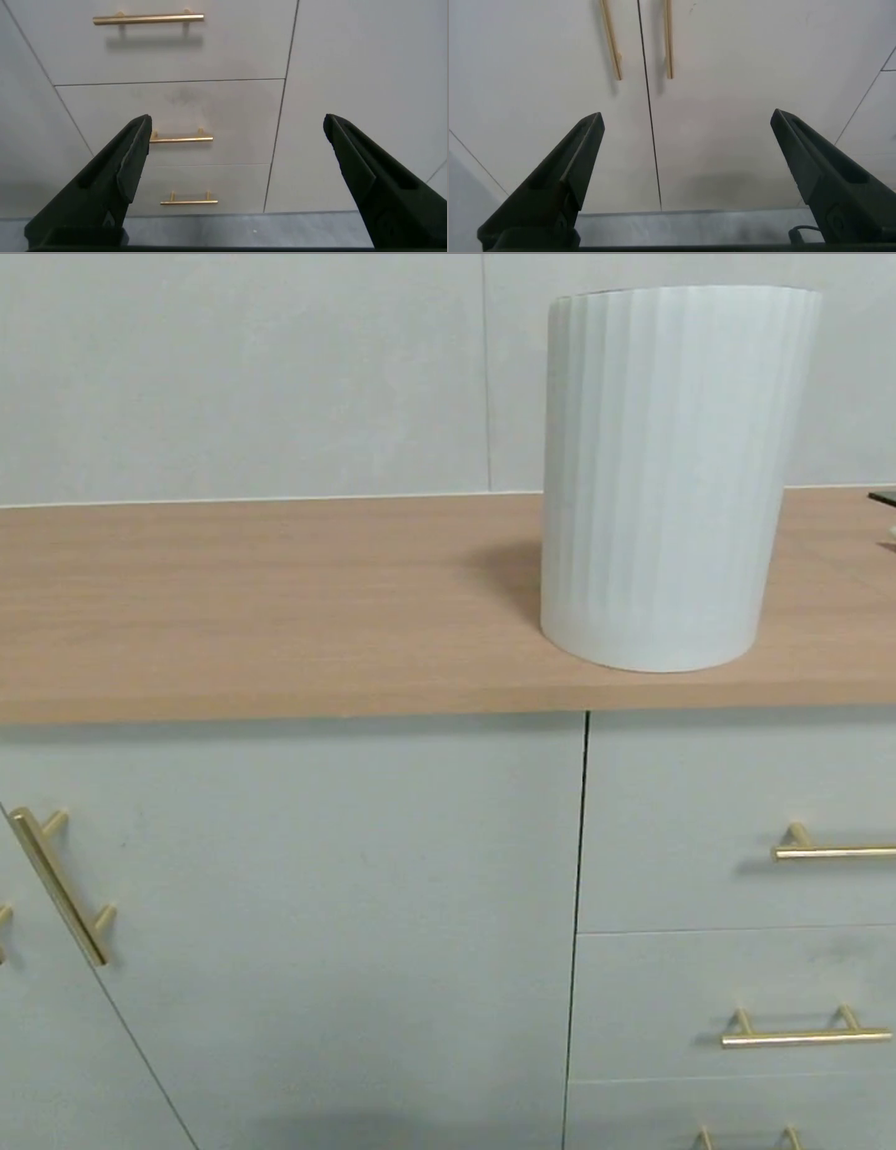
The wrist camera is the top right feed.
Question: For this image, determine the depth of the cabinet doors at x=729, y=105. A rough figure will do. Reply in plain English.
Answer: The cabinet doors at x=729, y=105 sits 43 cm from the camera.

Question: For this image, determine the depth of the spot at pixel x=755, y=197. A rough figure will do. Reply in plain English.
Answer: The spot at pixel x=755, y=197 sits 65 cm from the camera.

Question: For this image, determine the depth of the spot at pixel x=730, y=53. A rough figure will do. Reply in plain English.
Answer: The spot at pixel x=730, y=53 sits 36 cm from the camera.

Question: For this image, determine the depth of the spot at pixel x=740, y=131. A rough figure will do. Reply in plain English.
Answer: The spot at pixel x=740, y=131 sits 47 cm from the camera.

